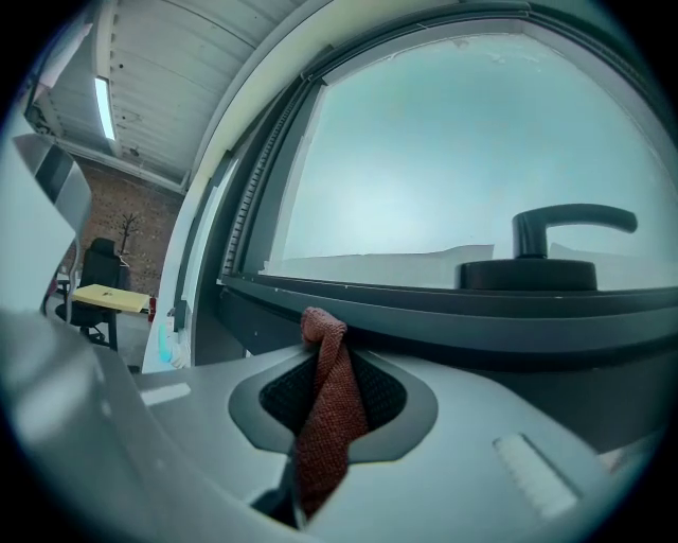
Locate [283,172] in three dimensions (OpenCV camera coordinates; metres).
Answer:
(-0.137, -0.229, 0.348)

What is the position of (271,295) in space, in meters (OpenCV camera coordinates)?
(-0.067, 0.029, 0.151)

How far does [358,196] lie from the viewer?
0.791 feet

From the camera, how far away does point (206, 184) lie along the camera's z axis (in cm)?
207.6

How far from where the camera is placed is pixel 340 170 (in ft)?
0.92

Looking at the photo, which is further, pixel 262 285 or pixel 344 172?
pixel 344 172

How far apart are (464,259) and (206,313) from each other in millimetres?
422

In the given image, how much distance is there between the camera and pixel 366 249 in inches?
8.37

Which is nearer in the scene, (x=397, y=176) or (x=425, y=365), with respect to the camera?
(x=425, y=365)

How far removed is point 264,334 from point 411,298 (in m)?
0.15

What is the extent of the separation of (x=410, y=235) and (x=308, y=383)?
177 millimetres

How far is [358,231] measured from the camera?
0.745ft

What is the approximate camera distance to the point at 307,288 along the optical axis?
15.1cm

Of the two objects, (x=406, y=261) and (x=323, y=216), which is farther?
(x=323, y=216)

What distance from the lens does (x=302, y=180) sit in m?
0.34

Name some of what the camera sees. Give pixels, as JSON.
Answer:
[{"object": "red cloth", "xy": [321, 431]}, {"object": "yellow tabletop", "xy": [111, 299]}, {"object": "black chair", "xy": [100, 261]}, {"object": "lit ceiling strip", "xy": [104, 107]}, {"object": "brick wall", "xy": [111, 206]}]

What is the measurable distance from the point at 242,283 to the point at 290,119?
47.1 cm

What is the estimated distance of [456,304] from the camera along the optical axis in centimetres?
8.1
